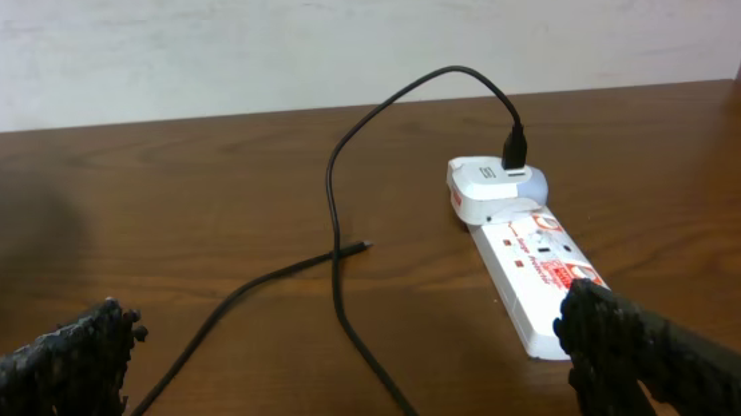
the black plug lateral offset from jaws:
right by 141mm
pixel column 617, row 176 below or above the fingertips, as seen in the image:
above
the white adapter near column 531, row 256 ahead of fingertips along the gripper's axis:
177mm
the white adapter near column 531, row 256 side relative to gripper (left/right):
right
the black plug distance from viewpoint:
336mm
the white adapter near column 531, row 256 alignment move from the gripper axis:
right by 138mm, down by 104mm
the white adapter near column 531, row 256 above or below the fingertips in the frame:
above
